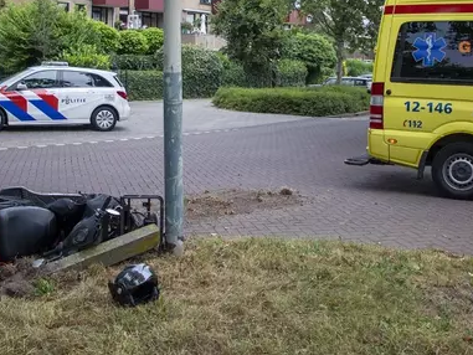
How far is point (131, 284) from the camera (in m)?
4.121
